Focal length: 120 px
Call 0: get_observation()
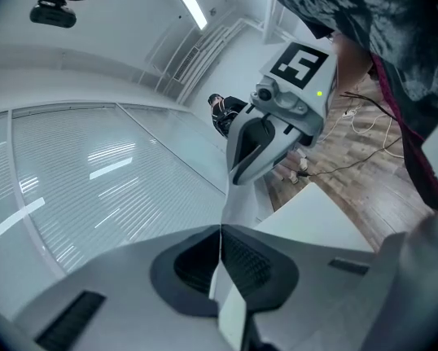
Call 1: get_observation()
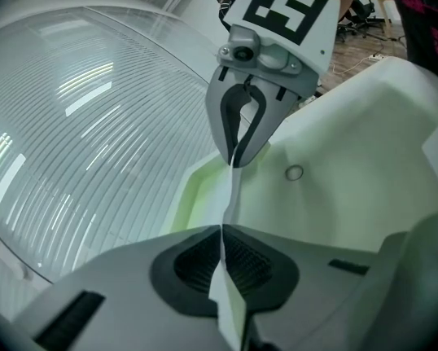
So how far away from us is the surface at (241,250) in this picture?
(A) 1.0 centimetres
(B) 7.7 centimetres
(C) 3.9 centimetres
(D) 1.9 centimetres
B
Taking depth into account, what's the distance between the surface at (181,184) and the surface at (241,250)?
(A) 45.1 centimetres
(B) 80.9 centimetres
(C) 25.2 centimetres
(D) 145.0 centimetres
C
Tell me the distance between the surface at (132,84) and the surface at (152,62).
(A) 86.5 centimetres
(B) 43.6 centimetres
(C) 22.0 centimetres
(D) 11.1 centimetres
C
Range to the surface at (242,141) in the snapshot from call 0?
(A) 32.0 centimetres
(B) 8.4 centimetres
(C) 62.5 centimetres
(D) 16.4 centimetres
D
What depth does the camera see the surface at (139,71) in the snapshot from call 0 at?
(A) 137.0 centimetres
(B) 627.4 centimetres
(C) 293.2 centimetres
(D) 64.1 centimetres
A
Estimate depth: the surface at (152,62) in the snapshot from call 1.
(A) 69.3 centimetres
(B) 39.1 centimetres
B
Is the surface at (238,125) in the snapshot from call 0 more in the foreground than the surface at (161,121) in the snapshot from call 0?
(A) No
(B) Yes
B
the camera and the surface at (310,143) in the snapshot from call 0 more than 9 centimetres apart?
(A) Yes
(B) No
A
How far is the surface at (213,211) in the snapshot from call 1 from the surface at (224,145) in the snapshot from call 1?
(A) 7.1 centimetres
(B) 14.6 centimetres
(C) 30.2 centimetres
B
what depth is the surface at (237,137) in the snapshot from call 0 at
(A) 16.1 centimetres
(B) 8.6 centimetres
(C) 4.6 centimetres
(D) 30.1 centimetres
A
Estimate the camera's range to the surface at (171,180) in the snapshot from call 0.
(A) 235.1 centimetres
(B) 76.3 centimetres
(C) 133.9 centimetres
B
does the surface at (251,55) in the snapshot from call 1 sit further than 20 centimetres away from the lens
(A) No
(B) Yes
A
